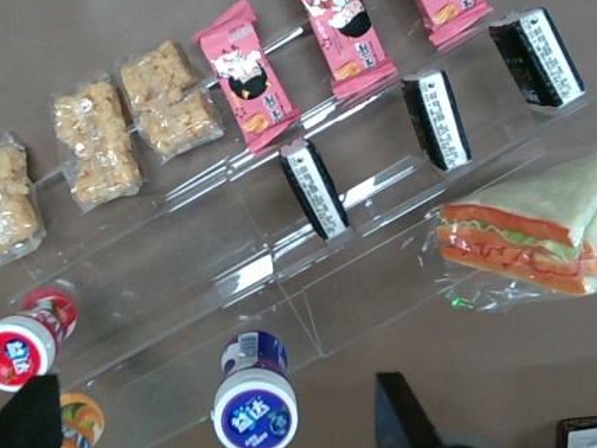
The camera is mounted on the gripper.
**Question:** Could you estimate how far the blue gum bottle near <253, 405> is from the camera, in millimeters? A rough figure will do. Format: JSON
**Answer:** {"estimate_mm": 340}

**Question:** how much left or right till im lined up with the blue gum bottle near <253, 405>
I need it in millimeters. A rough figure will do. Format: JSON Count right as positive.
**Answer:** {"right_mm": 7}

**Question:** need the TCP aimed at the blue gum bottle near <253, 405>, camera frame up or down? Format: JSON
**Answer:** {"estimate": "down"}

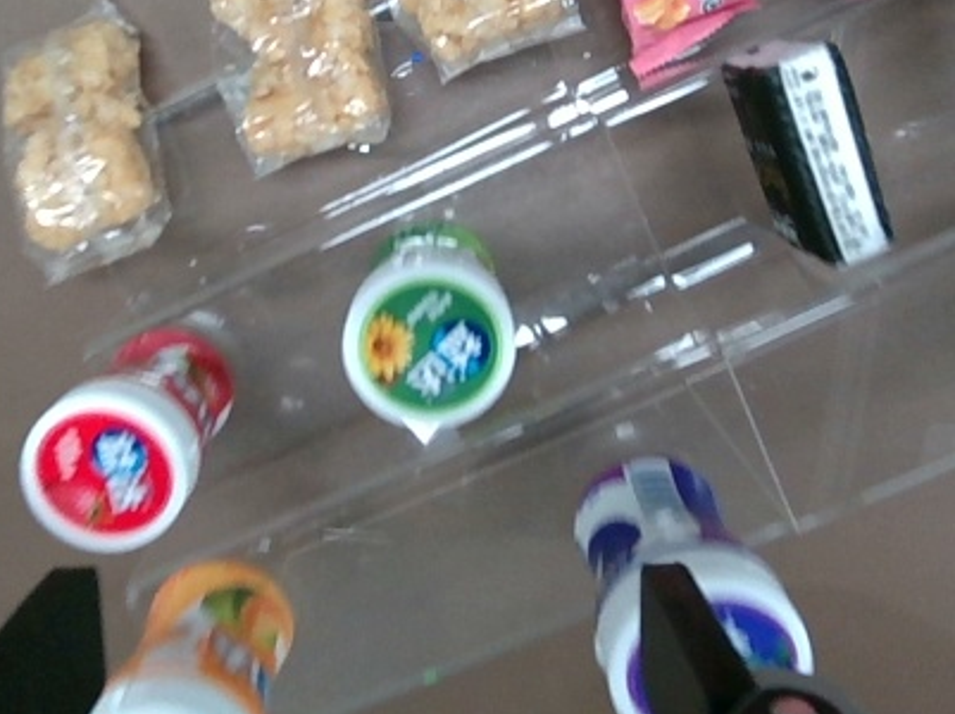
**Question:** Could you estimate how far the green gum near <429, 334> is from the camera, in millimeters? A rough figure will do. Format: JSON
**Answer:** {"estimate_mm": 287}

**Question:** how much left or right till im lined up with the green gum near <429, 334>
I need it in millimeters. A rough figure will do. Format: JSON Use signs: + is right.
**Answer:** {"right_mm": 7}

**Question:** need the TCP aimed at the green gum near <429, 334>, camera frame up or down? Format: JSON
**Answer:** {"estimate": "up"}

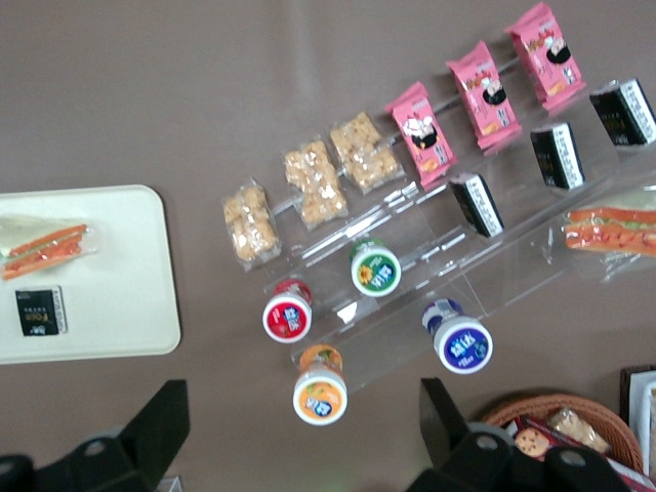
**Question:** Could you estimate how far the green gum near <375, 269> is from the camera, in millimeters? A rough figure will do. Format: JSON
**Answer:** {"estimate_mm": 439}

**Question:** how much left or right till im lined up with the green gum near <375, 269>
I need it in millimeters. A rough figure will do. Format: JSON Count right as positive.
**Answer:** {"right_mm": 56}

**Question:** need the TCP aimed at the orange gum near <320, 396>, camera frame up or down? Format: JSON
**Answer:** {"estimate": "down"}

